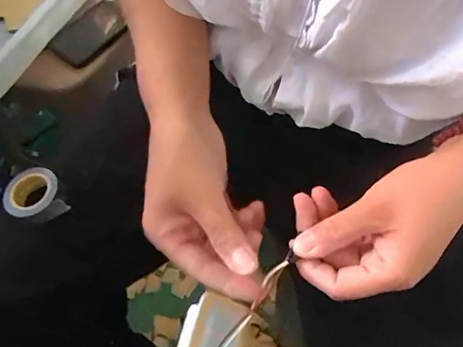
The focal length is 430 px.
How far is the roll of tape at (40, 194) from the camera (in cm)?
38.0
